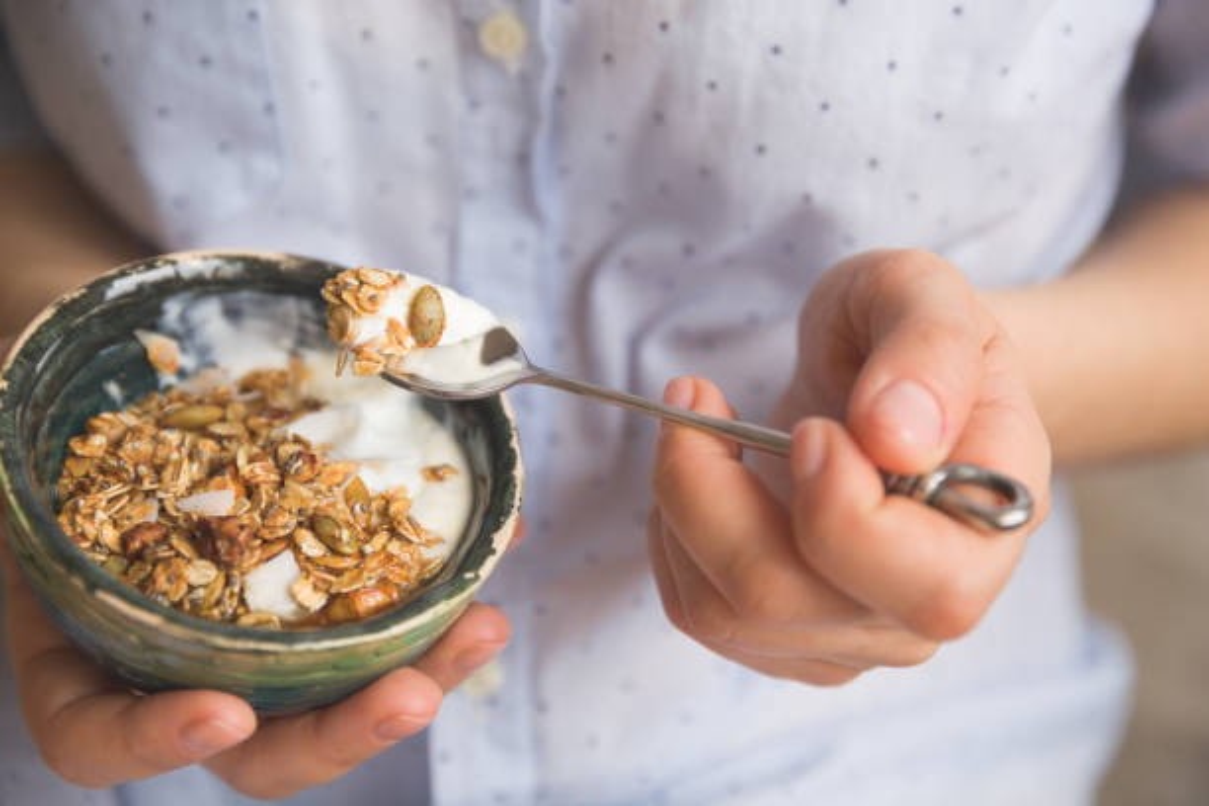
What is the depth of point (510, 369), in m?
0.34
